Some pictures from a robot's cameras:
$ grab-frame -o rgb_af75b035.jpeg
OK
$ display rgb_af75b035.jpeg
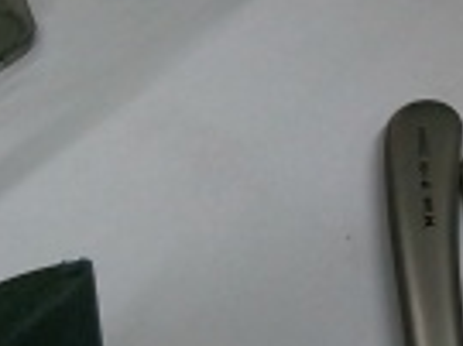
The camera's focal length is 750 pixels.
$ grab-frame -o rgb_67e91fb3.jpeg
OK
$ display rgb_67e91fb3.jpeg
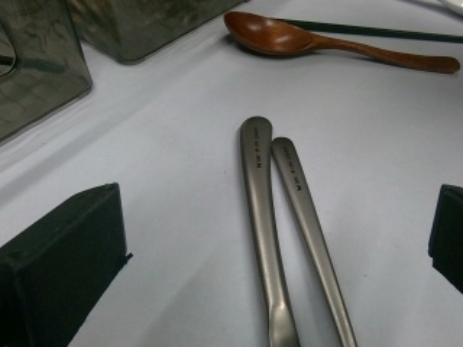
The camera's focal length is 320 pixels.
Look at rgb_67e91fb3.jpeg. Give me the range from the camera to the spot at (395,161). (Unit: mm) around 174 millimetres
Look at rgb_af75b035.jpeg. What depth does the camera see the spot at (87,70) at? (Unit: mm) around 199 millimetres
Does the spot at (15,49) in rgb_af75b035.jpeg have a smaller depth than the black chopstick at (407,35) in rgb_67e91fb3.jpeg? yes
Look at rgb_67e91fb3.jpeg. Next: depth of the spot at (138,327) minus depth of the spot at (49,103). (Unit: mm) around -58 millimetres
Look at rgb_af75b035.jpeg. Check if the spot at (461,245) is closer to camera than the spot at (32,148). yes
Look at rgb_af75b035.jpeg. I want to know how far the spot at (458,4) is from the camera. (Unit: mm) around 206 millimetres
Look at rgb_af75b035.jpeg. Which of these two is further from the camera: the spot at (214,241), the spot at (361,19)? the spot at (361,19)
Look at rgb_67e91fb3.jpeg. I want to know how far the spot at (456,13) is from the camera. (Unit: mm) around 302 millimetres
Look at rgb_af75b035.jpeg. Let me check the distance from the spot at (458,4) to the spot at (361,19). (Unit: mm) around 28 millimetres
